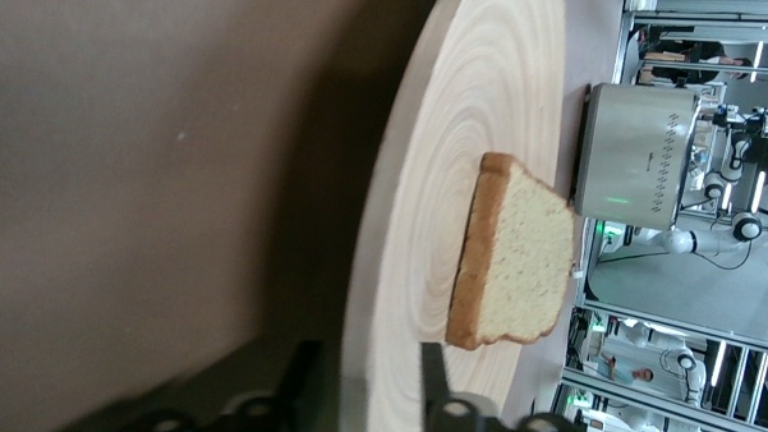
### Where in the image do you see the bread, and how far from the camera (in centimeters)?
(514, 254), 30.6 centimetres

